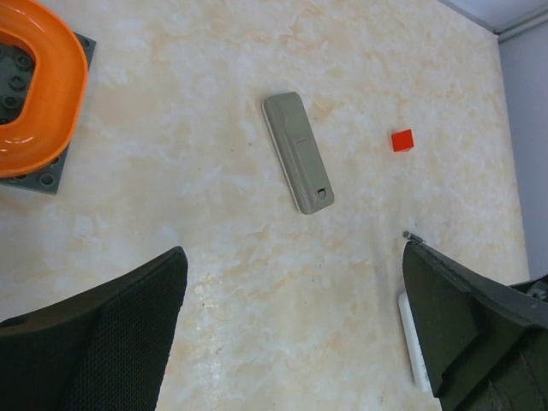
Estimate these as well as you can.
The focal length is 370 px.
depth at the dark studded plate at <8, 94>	26.8 centimetres.
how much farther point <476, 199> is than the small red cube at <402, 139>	13.1 centimetres.
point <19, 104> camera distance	26.9 centimetres.
